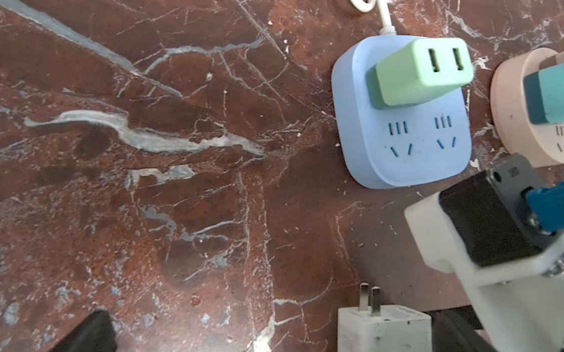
1. Judging by depth only, is the veined red marble desk at [59, 102] nearer to the viewer than the rounded blue socket block at [403, 148]?
yes
2. Judging by depth only, is the spot at [511, 133] nearer to the viewer than the spot at [504, 202]?
no
3. Judging by depth only, is the spot at [332, 153] nearer to the viewer than the spot at [92, 242]?
no
4. Judging by depth only, is the spot at [454, 61] nearer to the viewer than the spot at [349, 351]?
yes
5. Is the spot at [536, 99] more than 15 inches from where the picture was taken?
no
